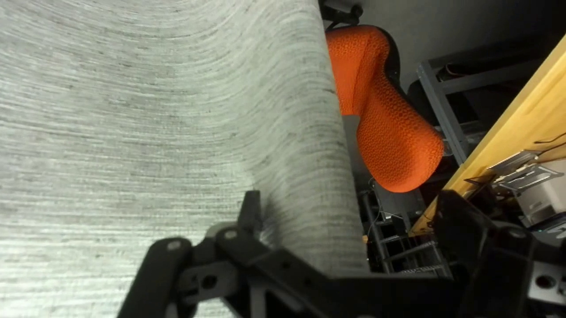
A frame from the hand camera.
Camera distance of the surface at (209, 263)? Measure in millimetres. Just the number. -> 110
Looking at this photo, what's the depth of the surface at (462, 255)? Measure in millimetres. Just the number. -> 137
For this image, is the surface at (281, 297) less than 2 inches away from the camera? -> Nope.
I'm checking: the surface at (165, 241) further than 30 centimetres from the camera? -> Nope.
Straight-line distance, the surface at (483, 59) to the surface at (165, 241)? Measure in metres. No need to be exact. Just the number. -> 2.62
